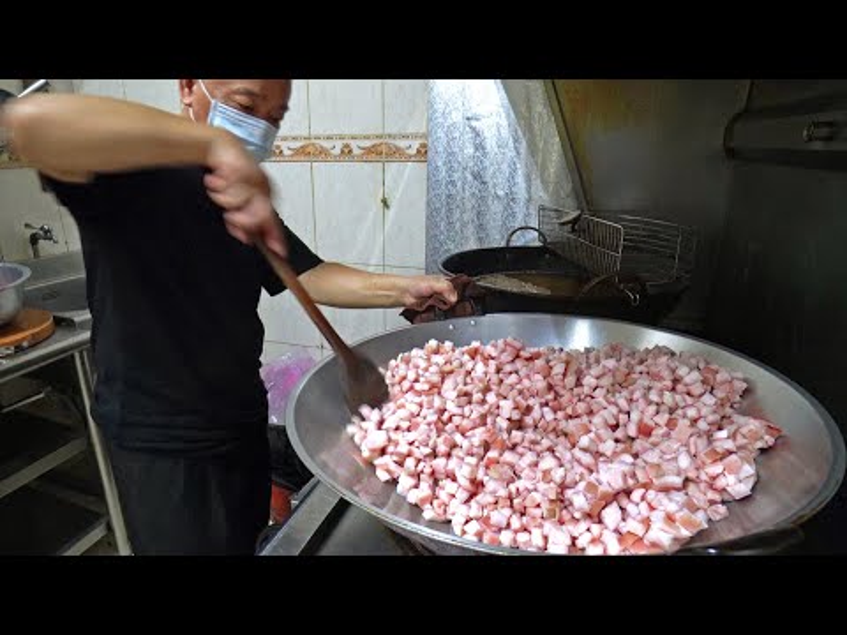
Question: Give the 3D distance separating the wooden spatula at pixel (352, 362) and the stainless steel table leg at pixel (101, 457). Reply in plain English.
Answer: Close to 4.2 ft.

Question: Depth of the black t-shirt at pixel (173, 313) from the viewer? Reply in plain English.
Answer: It's 3.7 ft away.

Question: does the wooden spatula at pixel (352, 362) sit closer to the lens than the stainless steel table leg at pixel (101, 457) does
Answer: yes

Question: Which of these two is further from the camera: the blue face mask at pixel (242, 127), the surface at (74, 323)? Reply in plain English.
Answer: The farther one is the surface at (74, 323).

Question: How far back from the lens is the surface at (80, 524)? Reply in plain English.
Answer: Depth: 6.3 ft.

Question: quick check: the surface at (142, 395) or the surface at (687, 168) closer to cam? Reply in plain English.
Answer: Going with the surface at (142, 395).

